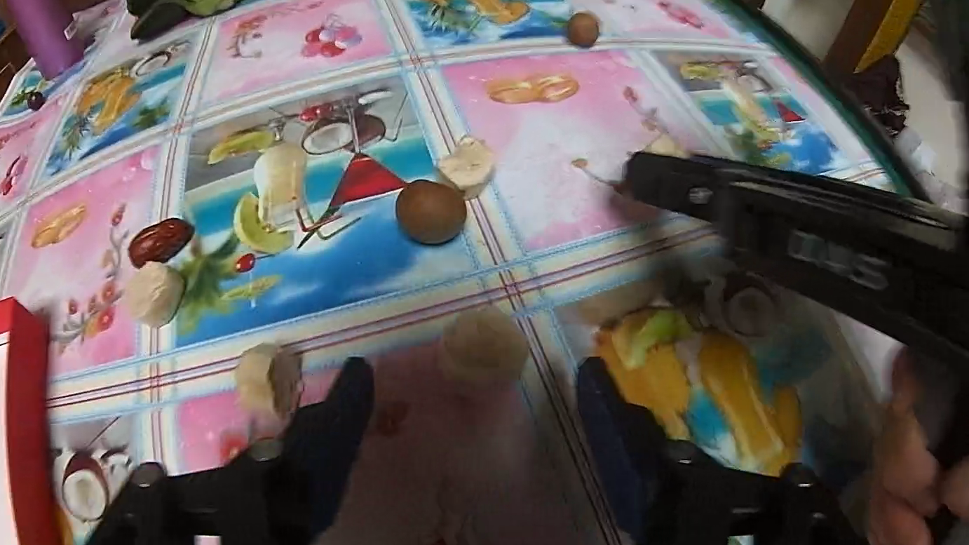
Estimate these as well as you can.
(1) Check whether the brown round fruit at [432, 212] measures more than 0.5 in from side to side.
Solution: Yes.
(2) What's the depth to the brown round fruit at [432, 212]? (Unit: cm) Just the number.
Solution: 15.2
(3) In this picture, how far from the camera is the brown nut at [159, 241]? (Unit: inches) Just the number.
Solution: 5.8
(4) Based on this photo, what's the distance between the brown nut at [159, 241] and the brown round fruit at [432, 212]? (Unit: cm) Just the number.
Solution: 11.9
